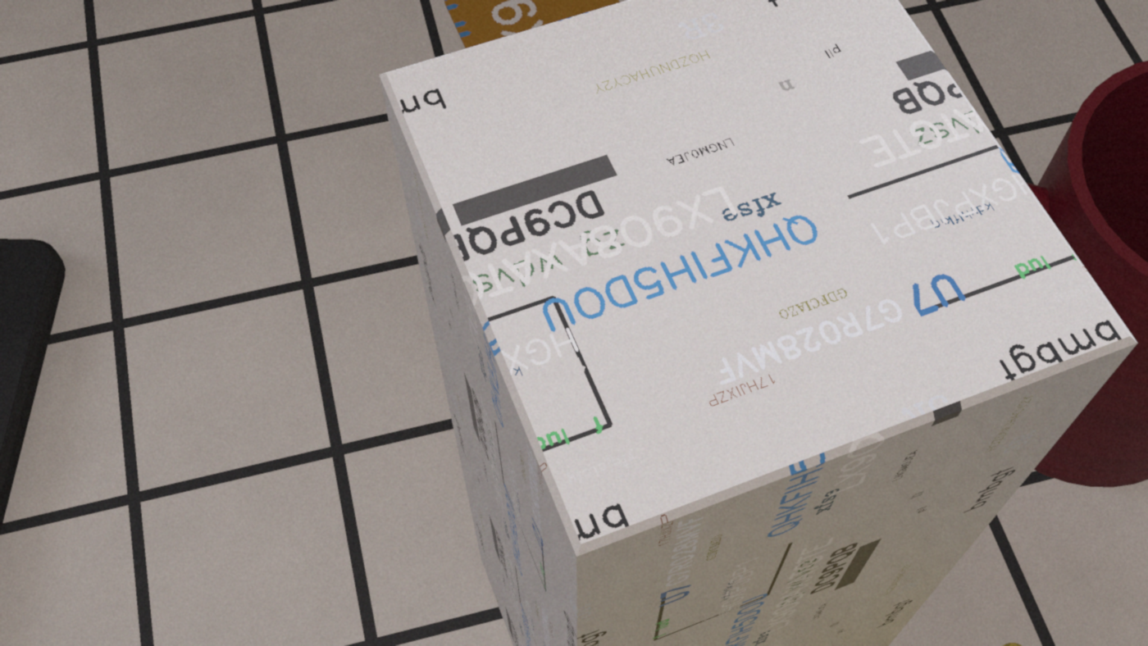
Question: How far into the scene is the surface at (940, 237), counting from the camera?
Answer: That's 144 millimetres.

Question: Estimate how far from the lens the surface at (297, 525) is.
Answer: Approximately 326 millimetres.

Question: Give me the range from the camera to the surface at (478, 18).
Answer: Maybe 411 millimetres.

